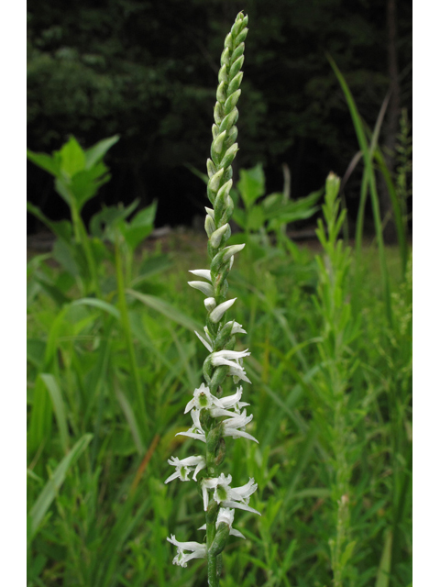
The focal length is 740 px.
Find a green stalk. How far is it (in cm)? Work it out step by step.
Pixel: (127, 332)
Edges: (116, 235), (144, 427)
Span in the image = sqrt((144 - 116)**2 + (427 - 235)**2) = 194 px
Physical span ~ 9.4 cm
Depth = focal length * physical span / span in the image = 740 * 9.4 / 194 = 35.9 cm
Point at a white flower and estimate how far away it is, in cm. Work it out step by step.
Pixel: (228, 492)
Edges: (202, 487), (260, 515)
Span in the image = sqrt((260 - 202)**2 + (515 - 487)**2) = 64 px
Physical span ~ 1.4 cm
Depth = focal length * physical span / span in the image = 740 * 1.4 / 64 = 16.2 cm
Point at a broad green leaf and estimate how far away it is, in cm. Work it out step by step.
Pixel: (55, 484)
Edges: (29, 537), (85, 434)
Span in the image = sqrt((85 - 29)**2 + (537 - 434)**2) = 117 px
Physical span ~ 5.1 cm
Depth = focal length * physical span / span in the image = 740 * 5.1 / 117 = 32.3 cm
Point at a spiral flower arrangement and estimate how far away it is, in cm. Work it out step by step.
Pixel: (220, 337)
Edges: (211, 585), (238, 16)
Span in the image = sqrt((238 - 211)**2 + (585 - 16)**2) = 570 px
Physical span ~ 12.6 cm
Depth = focal length * physical span / span in the image = 740 * 12.6 / 570 = 16.4 cm
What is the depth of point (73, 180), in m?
0.494
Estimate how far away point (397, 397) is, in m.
0.340
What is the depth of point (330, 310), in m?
0.285
